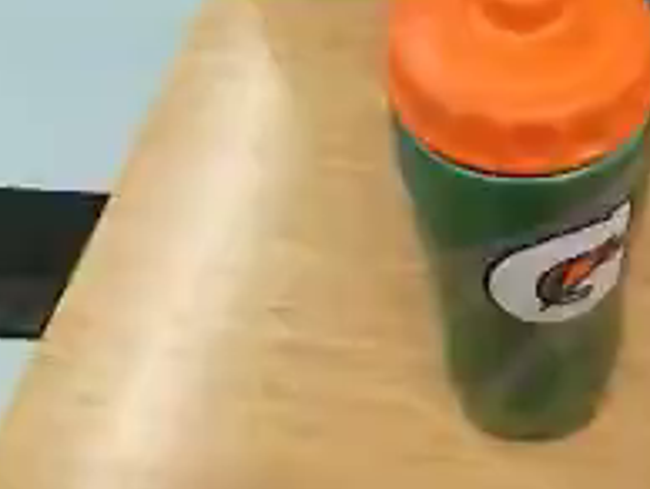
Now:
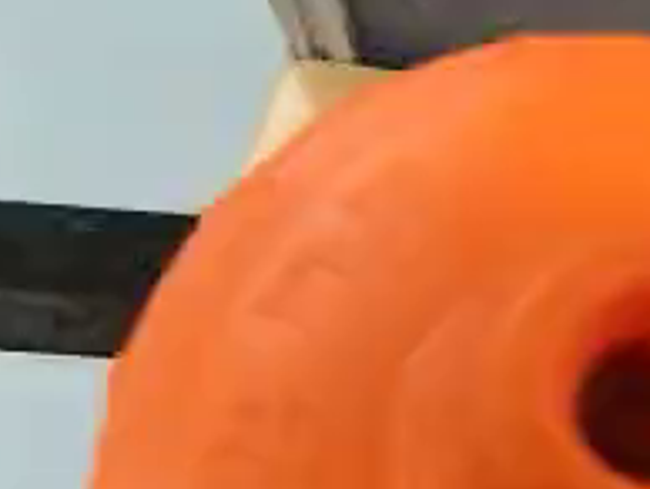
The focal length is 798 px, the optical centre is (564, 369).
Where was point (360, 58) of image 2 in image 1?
out of view
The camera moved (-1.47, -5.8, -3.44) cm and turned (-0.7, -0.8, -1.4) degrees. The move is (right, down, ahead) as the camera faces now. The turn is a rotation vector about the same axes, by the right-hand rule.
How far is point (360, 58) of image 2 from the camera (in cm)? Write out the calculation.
Same point in image 1: out of view, so can't triangulate
Depth by eye: about 55.4 cm
